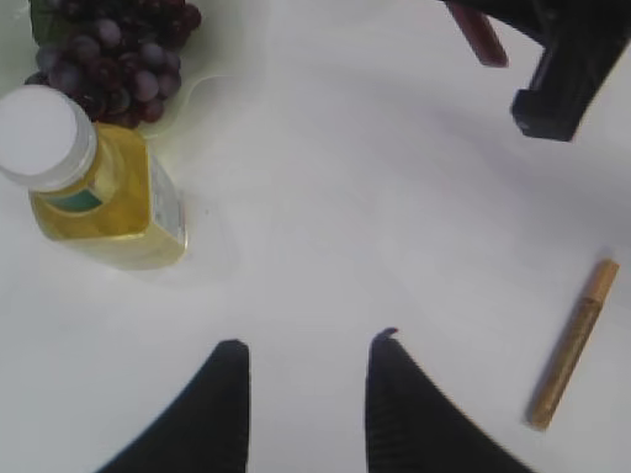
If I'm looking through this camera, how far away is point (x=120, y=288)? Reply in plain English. Point (x=120, y=288) is at a depth of 42.7 cm.
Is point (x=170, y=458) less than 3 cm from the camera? No
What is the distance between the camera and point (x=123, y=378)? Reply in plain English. Looking through the camera, point (x=123, y=378) is about 41.7 cm away.
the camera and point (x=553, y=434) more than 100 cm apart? No
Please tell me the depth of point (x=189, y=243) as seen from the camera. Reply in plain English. Point (x=189, y=243) sits 43.5 cm from the camera.
